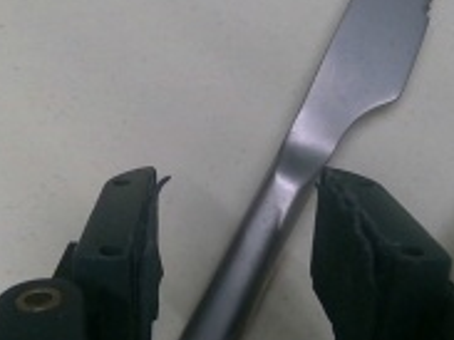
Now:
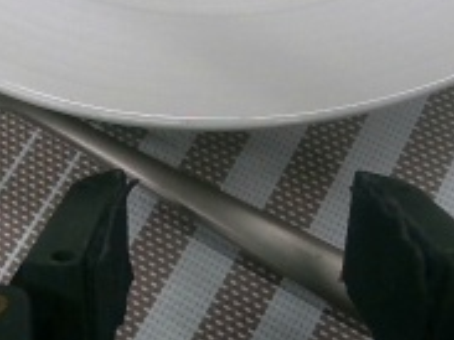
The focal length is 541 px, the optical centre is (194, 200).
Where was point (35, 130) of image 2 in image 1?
out of view
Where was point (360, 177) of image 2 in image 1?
on the gripper
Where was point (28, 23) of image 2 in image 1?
out of view
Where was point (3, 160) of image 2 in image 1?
out of view
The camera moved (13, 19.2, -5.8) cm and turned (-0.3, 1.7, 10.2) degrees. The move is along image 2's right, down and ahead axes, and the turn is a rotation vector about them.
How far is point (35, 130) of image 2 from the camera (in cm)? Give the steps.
Same point in image 1: out of view, so can't triangulate
Depth ≈ 13.6 cm
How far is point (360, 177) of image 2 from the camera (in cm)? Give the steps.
Same point in image 1: it moves with the camera, so can't triangulate
Depth ≈ 9.7 cm
